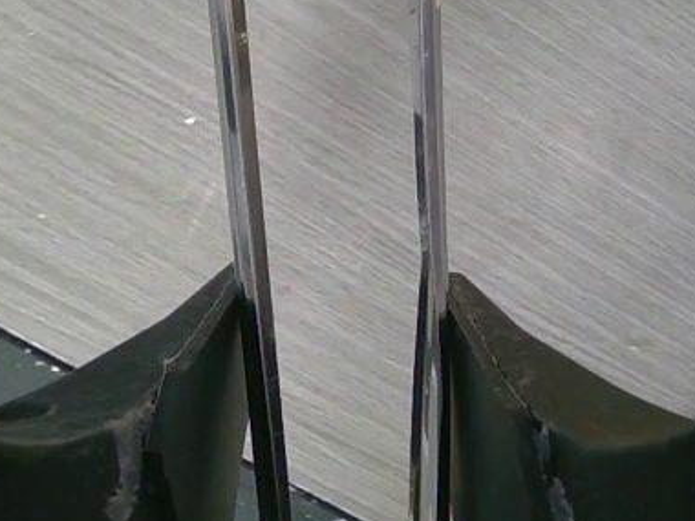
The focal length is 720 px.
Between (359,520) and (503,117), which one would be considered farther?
(359,520)

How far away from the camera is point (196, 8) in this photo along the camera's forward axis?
26.7cm

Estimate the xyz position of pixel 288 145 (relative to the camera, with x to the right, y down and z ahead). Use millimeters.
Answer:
(-24, -47, 287)

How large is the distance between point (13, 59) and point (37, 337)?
0.399 feet

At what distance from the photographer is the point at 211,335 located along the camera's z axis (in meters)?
0.104

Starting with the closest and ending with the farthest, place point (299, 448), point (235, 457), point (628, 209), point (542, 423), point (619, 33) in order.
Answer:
1. point (542, 423)
2. point (235, 457)
3. point (619, 33)
4. point (628, 209)
5. point (299, 448)

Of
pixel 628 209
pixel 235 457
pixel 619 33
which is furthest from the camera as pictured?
pixel 628 209

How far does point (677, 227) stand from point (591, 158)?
4.9cm

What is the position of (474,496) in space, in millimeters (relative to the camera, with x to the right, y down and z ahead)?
(17, 31, 99)

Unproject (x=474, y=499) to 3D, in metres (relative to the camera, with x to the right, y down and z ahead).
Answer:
(0.017, 0.032, 0.099)

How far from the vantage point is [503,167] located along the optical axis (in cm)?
28.8

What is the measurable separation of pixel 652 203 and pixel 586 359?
0.246 feet

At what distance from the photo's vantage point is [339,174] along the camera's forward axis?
29.1cm

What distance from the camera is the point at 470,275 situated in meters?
0.306

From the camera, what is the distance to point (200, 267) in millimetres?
308

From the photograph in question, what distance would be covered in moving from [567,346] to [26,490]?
0.292m

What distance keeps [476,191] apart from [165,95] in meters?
0.131

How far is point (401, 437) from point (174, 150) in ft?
0.540

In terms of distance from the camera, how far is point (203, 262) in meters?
0.307

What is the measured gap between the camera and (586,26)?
0.266m

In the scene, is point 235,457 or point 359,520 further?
point 359,520

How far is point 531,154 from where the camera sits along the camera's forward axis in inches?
11.23

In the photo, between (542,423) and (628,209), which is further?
(628,209)
